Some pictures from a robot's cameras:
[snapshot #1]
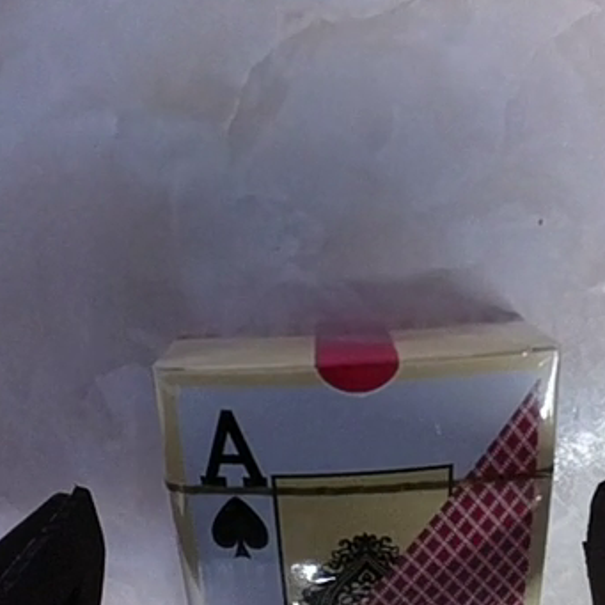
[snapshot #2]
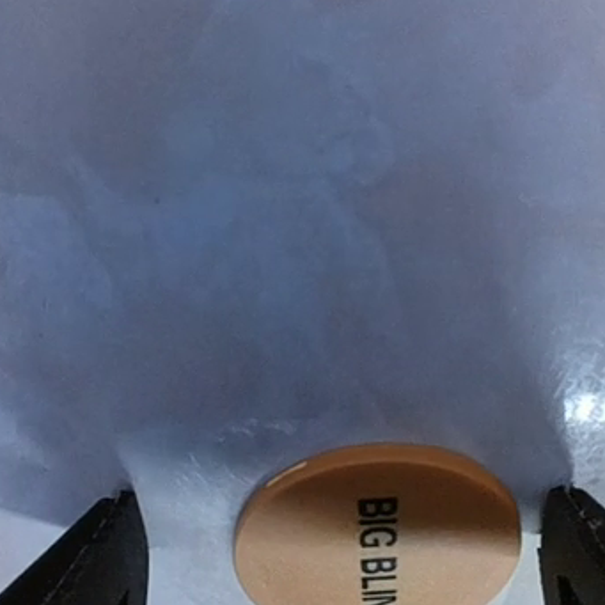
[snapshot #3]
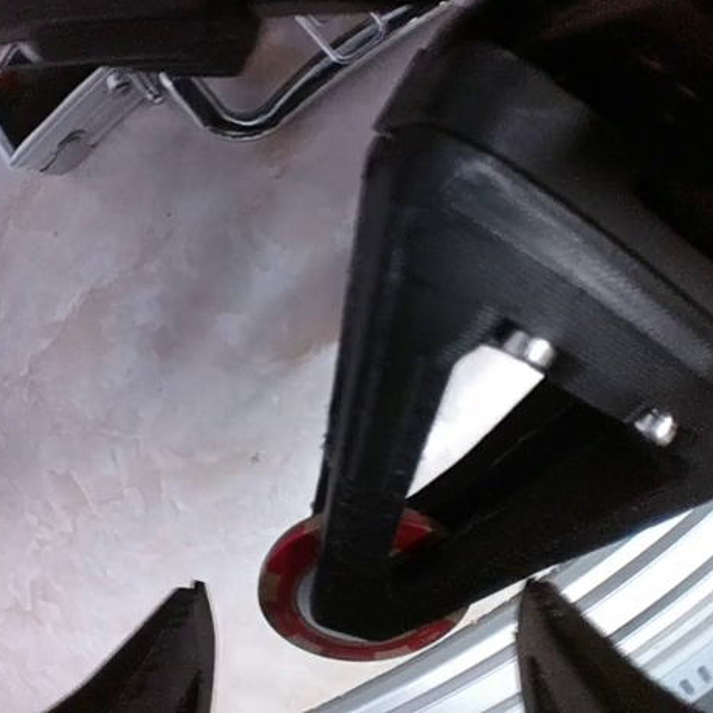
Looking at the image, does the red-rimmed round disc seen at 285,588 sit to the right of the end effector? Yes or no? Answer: No
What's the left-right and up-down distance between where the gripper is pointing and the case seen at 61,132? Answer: Just 8.9 centimeters left and 8.2 centimeters up.
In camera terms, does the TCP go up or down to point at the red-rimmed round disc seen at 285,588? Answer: In the picture, up.
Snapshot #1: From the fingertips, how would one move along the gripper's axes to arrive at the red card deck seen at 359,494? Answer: Roughly 0.3 centimeters right, 0.6 centimeters up and 0.2 centimeters forward.
